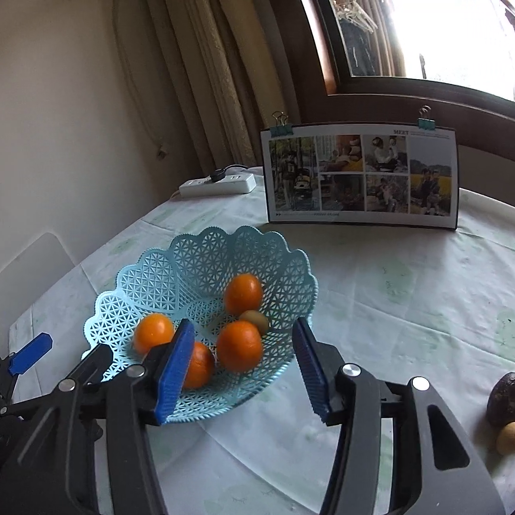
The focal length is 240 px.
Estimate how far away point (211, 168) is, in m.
0.874
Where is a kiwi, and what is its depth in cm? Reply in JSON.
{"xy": [254, 320], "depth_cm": 20.1}
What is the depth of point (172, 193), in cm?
87.3
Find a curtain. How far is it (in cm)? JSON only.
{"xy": [214, 79], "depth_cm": 61.3}
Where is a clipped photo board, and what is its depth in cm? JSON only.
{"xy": [361, 176], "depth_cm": 28.8}
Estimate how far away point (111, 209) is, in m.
0.731
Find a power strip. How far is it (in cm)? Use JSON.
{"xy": [218, 184], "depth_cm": 50.8}
